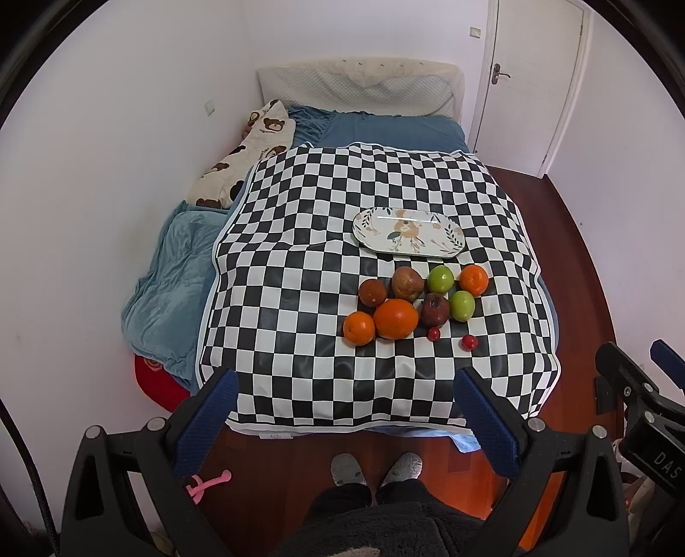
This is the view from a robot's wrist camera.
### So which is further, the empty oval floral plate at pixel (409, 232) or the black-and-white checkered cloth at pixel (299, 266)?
the empty oval floral plate

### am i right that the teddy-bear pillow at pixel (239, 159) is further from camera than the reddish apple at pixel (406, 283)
yes

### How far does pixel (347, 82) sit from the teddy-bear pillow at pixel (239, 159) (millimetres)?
991 millimetres

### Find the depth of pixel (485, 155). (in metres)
1.866 metres

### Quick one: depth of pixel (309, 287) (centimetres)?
53.4 centimetres

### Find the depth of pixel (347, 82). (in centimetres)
142.5 centimetres

